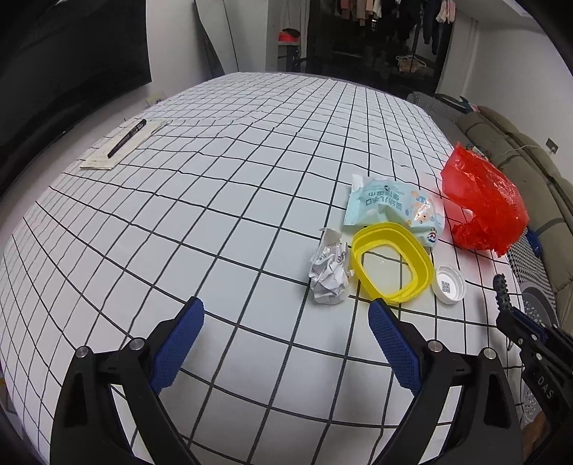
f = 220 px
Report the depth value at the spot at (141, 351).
6cm
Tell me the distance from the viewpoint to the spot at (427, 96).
174cm
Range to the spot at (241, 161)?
26cm
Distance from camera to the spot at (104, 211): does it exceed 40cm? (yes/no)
no
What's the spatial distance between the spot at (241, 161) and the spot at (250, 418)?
27cm
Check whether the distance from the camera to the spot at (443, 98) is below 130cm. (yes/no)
no
